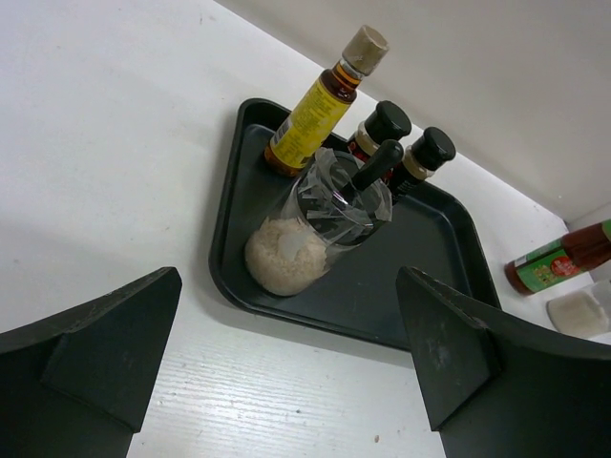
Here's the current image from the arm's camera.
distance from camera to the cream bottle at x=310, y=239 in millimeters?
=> Around 244 mm.
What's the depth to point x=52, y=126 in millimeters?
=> I'd say 272 mm.
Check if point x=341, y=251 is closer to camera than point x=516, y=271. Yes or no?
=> Yes.
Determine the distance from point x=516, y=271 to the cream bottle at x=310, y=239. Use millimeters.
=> Somewhere around 401 mm.
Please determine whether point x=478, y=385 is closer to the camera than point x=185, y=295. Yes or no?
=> Yes.
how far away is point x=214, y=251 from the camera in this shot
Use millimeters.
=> Somewhere near 263 mm.
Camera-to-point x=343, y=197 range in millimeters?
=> Close to 227 mm.
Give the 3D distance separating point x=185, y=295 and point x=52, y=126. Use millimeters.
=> Best guess: 160 mm.
